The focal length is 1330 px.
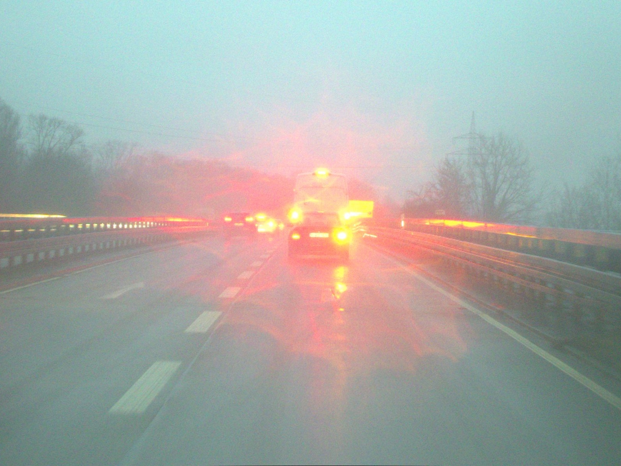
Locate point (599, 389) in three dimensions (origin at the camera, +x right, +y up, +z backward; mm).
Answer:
(2485, -1339, -11440)

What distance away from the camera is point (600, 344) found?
45.6ft

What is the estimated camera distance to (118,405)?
9945 millimetres

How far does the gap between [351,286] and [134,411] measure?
84.6 feet

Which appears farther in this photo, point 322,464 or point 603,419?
point 603,419

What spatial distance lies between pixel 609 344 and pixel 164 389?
5.16 metres

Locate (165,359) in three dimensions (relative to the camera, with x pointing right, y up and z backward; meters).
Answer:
(-1.37, -1.18, -12.56)

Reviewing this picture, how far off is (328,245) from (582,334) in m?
21.2

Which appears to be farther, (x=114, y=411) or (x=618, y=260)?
(x=618, y=260)

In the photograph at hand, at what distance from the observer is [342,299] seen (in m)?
35.3

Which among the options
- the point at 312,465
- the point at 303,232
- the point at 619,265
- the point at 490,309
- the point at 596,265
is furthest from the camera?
the point at 303,232

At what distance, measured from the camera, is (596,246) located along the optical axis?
17.7 m

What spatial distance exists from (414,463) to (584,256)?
1062 cm

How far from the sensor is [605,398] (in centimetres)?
1098

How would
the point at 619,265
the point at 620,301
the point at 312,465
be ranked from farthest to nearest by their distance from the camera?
the point at 619,265 > the point at 620,301 > the point at 312,465

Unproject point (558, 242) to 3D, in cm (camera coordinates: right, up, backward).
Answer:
(381, -15, -2043)

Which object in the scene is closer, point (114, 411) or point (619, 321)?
point (114, 411)

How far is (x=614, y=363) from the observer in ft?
42.5

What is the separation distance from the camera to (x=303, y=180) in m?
45.4

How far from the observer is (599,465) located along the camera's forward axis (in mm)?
8012

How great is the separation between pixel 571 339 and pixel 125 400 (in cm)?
613

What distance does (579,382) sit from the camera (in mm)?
12017

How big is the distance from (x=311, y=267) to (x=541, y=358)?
21.7 meters
